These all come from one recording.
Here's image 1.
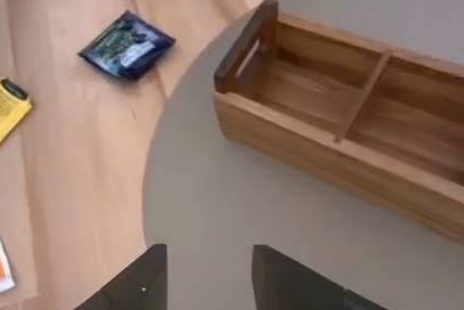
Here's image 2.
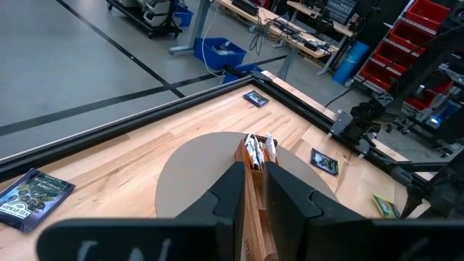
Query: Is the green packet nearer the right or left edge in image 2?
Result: Left.
